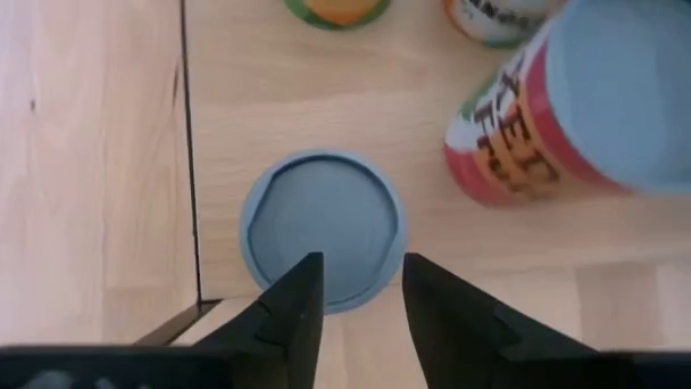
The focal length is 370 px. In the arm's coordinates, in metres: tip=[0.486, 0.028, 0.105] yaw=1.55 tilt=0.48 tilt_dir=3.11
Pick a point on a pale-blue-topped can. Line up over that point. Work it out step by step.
Pale-blue-topped can: at (324, 222)
Going straight down, the gripper lands at: (352, 263)
Gap right in the picture ≈ -0.010 m
Gap up in the picture ≈ 0.016 m
Picture right, in the arm's axes = (cos(yaw), sin(yaw)) = (cos(1.55), sin(1.55)) = (0.021, 1.000)
Picture up, in the arm's axes = (-sin(yaw), cos(yaw)) = (-1.000, 0.021)
Move = gap right · picture right + gap up · picture up = -0.010 · (0.021, 1.000) + 0.016 · (-1.000, 0.021) = (-0.016, -0.010) m
Goal = tip + move = (0.486, 0.028) + (-0.016, -0.010) = (0.470, 0.018) m
Length of the move = √((-0.016)² + (-0.010)²) = 0.019 m
Lined up to begin with (within 0.02 m)? 0.019 < 0.02, so yes
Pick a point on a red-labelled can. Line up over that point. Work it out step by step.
Red-labelled can: at (566, 104)
Going straight down, the gripper lands at: (352, 263)
Gap right in the picture ≈ 0.055 m
Gap up in the picture ≈ 0.045 m
Picture right, in the arm's axes = (cos(yaw), sin(yaw)) = (cos(1.55), sin(1.55)) = (0.021, 1.000)
Picture up, in the arm's axes = (-sin(yaw), cos(yaw)) = (-1.000, 0.021)
Move = gap right · picture right + gap up · picture up = 0.055 · (0.021, 1.000) + 0.045 · (-1.000, 0.021) = (-0.044, 0.056) m
Goal = tip + move = (0.486, 0.028) + (-0.044, 0.056) = (0.442, 0.084) m
Length of the move = √((-0.044)² + 0.056²) = 0.071 m
Lined up to begin with (within 0.02 m)? 0.071 ≥ 0.02, so no
